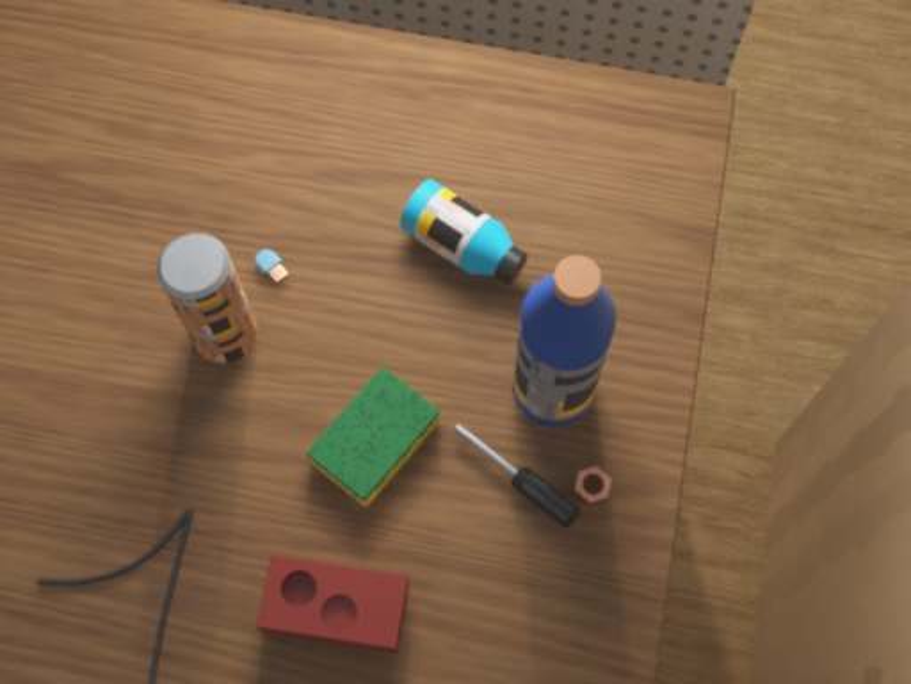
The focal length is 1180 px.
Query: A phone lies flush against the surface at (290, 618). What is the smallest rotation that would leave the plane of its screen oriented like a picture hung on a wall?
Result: 90 deg.
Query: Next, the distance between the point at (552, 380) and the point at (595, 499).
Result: 12 cm.
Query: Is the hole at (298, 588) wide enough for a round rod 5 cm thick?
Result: No.
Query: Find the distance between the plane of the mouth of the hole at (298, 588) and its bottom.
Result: 1 cm.
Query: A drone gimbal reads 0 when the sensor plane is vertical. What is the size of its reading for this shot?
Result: 68 deg.
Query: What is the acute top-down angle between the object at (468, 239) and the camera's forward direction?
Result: 54 deg.
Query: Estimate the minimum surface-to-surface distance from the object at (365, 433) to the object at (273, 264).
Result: 12 cm.
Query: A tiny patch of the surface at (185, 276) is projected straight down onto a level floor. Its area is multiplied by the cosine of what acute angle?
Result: 0 deg.
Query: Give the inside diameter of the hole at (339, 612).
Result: 3 cm.
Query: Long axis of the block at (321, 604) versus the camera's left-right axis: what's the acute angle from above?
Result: 9 deg.
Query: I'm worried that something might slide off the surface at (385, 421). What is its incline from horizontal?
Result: 0 deg.
